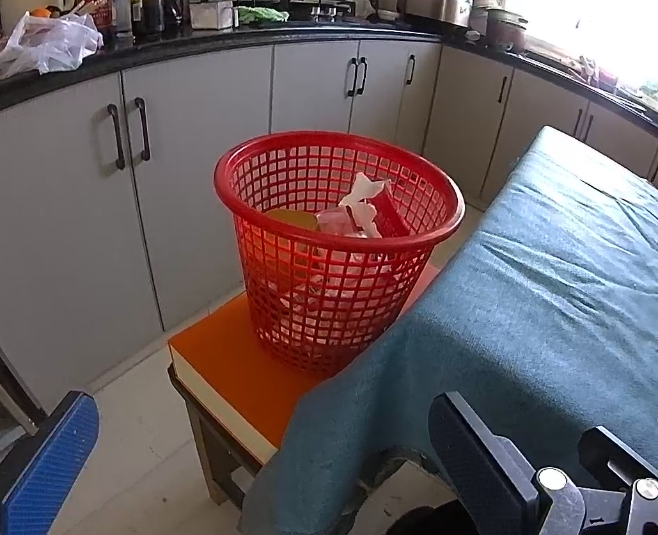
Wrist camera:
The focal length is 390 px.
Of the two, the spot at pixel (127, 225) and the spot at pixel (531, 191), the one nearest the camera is the spot at pixel (531, 191).
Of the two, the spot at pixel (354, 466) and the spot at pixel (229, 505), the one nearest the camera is the spot at pixel (354, 466).
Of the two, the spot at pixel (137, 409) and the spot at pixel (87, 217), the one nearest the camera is the spot at pixel (87, 217).
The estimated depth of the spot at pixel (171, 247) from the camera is 33.5in.
